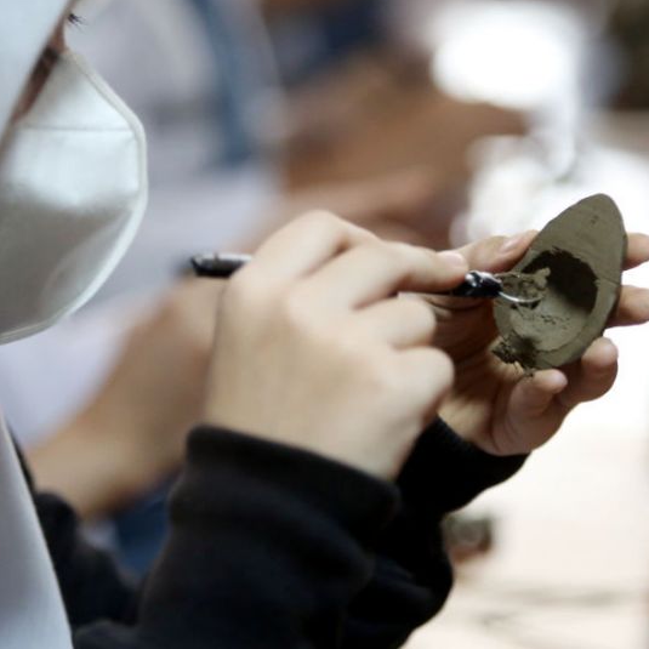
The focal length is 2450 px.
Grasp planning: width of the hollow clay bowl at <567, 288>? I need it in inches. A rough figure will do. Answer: Close to 2 in.
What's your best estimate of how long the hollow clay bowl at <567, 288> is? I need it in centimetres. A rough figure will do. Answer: close to 9 cm
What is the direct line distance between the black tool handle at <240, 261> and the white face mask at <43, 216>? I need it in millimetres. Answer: That's roughly 97 mm.
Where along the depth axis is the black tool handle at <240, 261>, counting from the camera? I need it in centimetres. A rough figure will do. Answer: It's 110 cm away.
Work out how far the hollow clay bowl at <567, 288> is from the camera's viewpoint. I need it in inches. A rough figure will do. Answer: Looks like 44 in.
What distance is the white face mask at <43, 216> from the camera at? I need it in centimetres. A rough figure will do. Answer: Depth: 106 cm.
